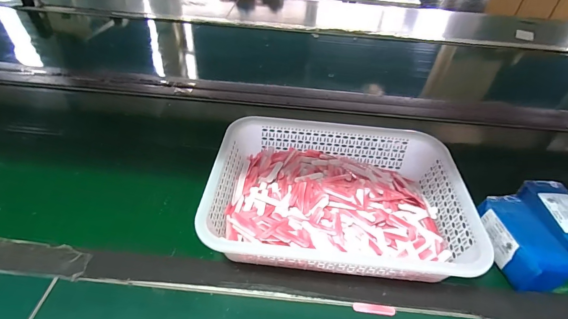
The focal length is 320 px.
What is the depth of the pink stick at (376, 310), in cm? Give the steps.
Edge pixels: (352, 306), (396, 312)
Physical size ≈ 5.5 cm
Size in pixels = sqrt((396 - 352)^2 + (312 - 306)^2) = 44 px
Depth = focal length * physical size / size in pixels = 320 * 5.5 / 44 = 40.0 cm
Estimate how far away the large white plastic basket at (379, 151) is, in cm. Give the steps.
Edge pixels: (194, 219), (494, 249)
Physical size ≈ 46.0 cm
Size in pixels = sqrt((494 - 194)^2 + (249 - 219)^2) = 301 px
Depth = focal length * physical size / size in pixels = 320 * 46.0 / 301 = 48.9 cm
